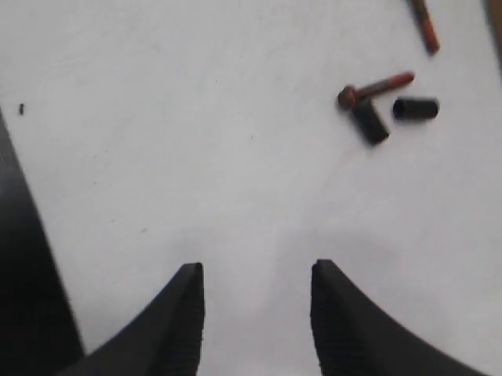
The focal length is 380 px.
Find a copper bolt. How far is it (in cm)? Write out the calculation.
Position in the image: (351, 95)
Edges: (338, 101), (408, 72)
Span in the image = √((408 - 338)² + (101 - 72)²) = 76 px
Actual span ≈ 6.7 cm
Depth = focal length × actual span / span in the image = 380 × 6.7 / 76 = 33.5 cm
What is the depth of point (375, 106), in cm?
33.5
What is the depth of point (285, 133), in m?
0.317
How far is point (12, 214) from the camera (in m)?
0.272
